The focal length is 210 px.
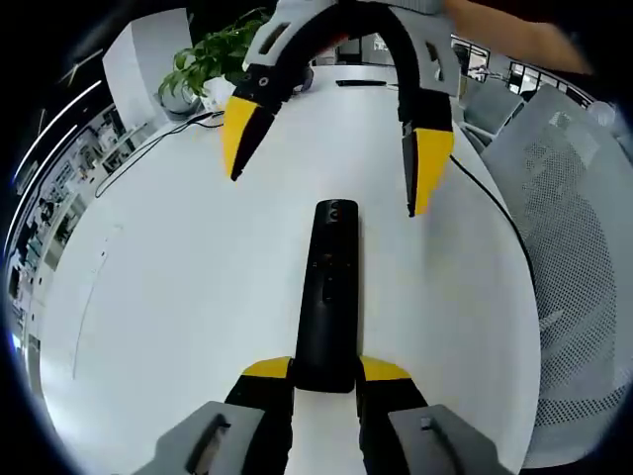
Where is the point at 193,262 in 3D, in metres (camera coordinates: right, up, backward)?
(-0.133, -0.011, -0.176)

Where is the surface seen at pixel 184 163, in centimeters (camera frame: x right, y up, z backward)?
(-27.0, 16.5, -30.1)

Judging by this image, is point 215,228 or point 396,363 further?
point 215,228

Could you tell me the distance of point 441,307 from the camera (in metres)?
0.139

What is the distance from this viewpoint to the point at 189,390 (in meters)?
0.111

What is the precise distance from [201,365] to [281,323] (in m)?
0.078

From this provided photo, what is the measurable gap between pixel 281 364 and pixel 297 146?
27.6cm

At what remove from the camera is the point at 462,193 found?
20.4cm

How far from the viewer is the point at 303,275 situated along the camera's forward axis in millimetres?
162

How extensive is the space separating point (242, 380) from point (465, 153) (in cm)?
38.2

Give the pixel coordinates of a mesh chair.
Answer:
(579, 257)

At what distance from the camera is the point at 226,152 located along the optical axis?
10.2 centimetres

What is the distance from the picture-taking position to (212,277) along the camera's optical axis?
0.545 ft

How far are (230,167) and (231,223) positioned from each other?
0.339 feet

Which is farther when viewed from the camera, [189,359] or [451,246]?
[451,246]

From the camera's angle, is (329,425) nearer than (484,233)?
Yes

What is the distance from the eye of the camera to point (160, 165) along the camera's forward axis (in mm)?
324

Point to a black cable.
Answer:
[502,209]

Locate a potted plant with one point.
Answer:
(203, 64)

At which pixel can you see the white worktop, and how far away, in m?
[178, 297], 0.156 m

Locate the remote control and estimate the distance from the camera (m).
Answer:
(327, 297), 0.135 m

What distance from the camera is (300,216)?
197 millimetres
